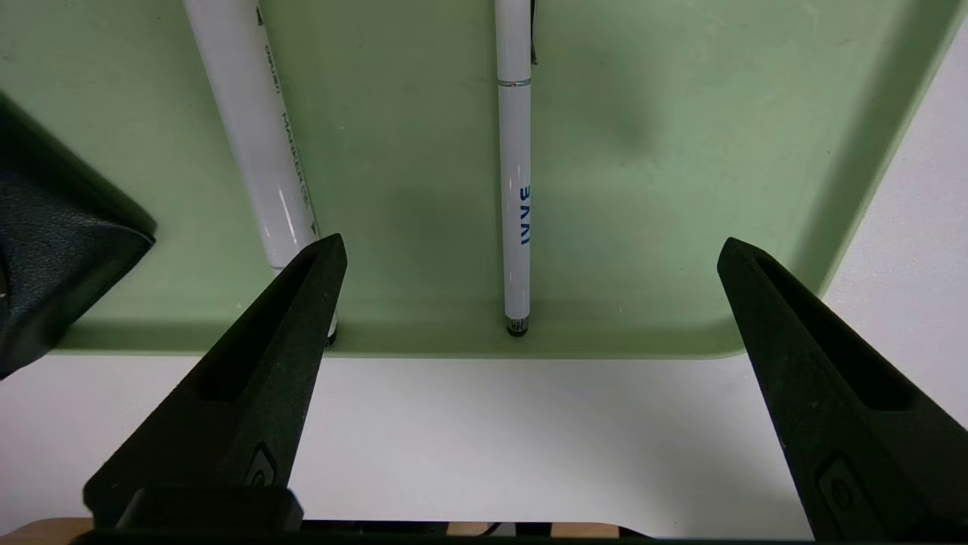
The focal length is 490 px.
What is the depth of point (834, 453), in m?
0.075
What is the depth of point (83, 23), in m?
0.131
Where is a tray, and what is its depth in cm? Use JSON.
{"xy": [724, 108], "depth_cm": 14.4}
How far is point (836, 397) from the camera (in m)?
0.075
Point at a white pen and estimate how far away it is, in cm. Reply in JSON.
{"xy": [287, 228], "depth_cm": 15.0}
